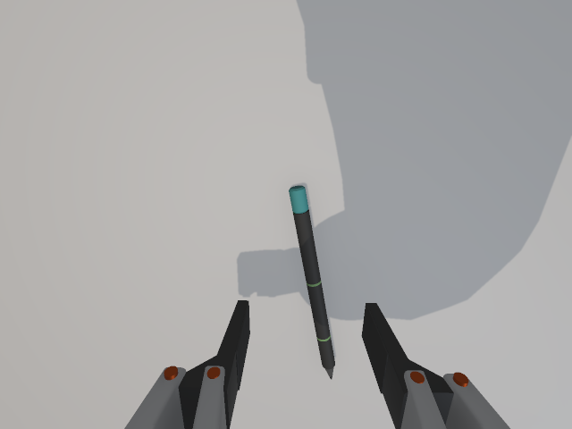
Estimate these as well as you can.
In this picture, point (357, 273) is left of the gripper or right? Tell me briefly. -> right
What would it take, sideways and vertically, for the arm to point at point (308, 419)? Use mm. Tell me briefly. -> Move the gripper 6 mm right and 118 mm down.
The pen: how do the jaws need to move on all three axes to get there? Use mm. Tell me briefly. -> It needs 4 mm right, 12 mm up and 23 mm forward.
